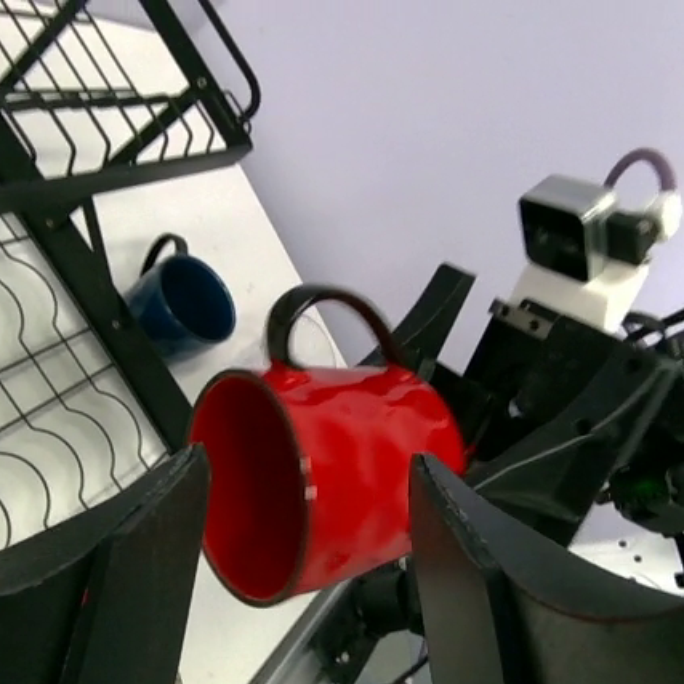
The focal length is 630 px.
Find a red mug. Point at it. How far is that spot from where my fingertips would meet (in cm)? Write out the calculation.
Where the fingertips would meet: pixel (307, 463), depth ≈ 14.9 cm
Red mug: pixel (311, 447), depth ≈ 20.0 cm
Ahead = object depth - fingertip depth = 20.0 - 14.9 = 5.1 cm
Right of the fingertips ≈ -0.1 cm
Down from the fingertips ≈ 0.1 cm
Straight-line distance = √(ahead² + right² + down²) = √(5.1² + (-0.1)² + 0.1²) = 5.1 cm
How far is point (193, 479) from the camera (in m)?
0.134
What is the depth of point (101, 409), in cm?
53.6
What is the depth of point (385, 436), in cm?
22.0
